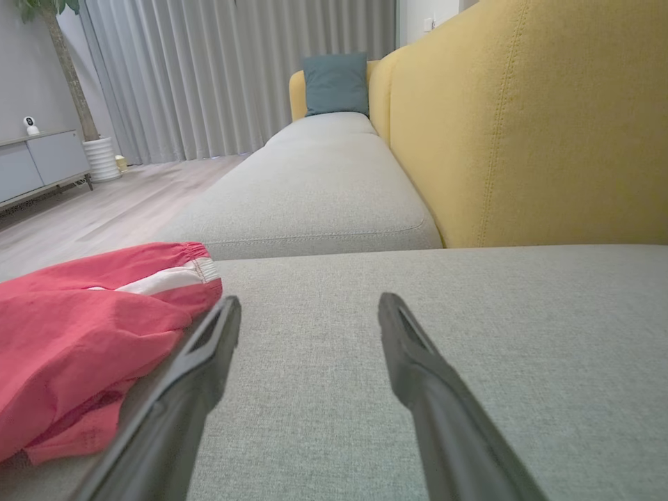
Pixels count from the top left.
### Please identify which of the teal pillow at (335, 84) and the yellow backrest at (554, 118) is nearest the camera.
The yellow backrest is closest.

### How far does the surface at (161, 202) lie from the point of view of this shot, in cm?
Somewhere near 217.9 cm.

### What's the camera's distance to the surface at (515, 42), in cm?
Close to 44.2 cm.

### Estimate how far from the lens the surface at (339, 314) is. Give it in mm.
Around 286 mm.

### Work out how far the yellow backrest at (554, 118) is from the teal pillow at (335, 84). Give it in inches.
Around 91.7 in, point to point.

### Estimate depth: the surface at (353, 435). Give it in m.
0.184 m or so.

